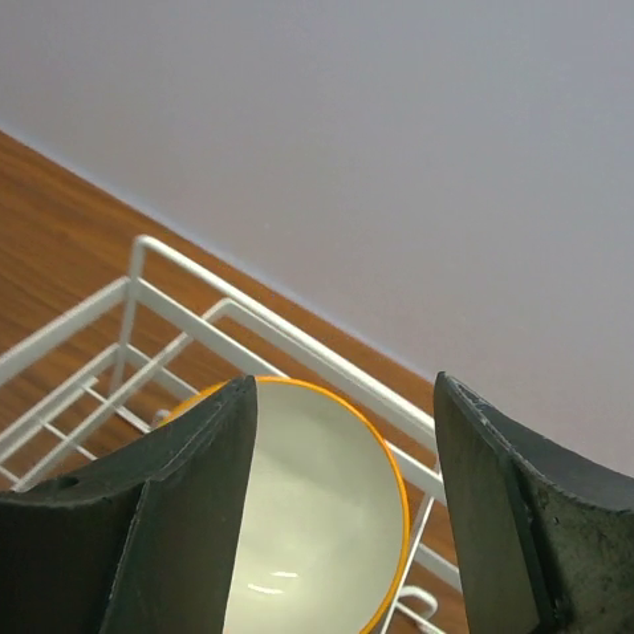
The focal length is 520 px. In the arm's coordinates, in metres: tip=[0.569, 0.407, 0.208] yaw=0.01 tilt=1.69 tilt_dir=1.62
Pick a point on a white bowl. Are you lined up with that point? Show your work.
White bowl: pixel (325, 524)
Spot straight below the gripper: (254, 541)
Offset right in the image ≈ 0.027 m
Offset up in the image ≈ 0.008 m
Image right, in the arm's axes = (cos(yaw), sin(yaw)) = (cos(0.01), sin(0.01)) = (1.000, 0.010)
Image up, in the arm's axes = (-sin(yaw), cos(yaw)) = (-0.010, 1.000)
Move = offset right · image right + offset up · image up = 0.027 · (1.000, 0.010) + 0.008 · (-0.010, 1.000) = (0.027, 0.008) m
Target = tip + move = (0.569, 0.407) + (0.027, 0.008) = (0.596, 0.415) m
Distance to move = √(0.027² + 0.008²) = 0.028 m
Lined up (within 0.02 m)? 0.028 ≥ 0.02, so no
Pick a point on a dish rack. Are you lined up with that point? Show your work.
Dish rack: pixel (130, 289)
Spot straight below the gripper: (254, 541)
Offset right in the image ≈ -0.081 m
Offset up in the image ≈ 0.093 m
Image right, in the arm's axes = (cos(yaw), sin(yaw)) = (cos(0.01), sin(0.01)) = (1.000, 0.010)
Image up, in the arm's axes = (-sin(yaw), cos(yaw)) = (-0.010, 1.000)
Move = offset right · image right + offset up · image up = -0.081 · (1.000, 0.010) + 0.093 · (-0.010, 1.000) = (-0.082, 0.092) m
Target = tip + move = (0.569, 0.407) + (-0.082, 0.092) = (0.487, 0.499) m
Distance to move = √((-0.082)² + 0.092²) = 0.123 m
Lined up (within 0.02 m)? 0.123 ≥ 0.02, so no
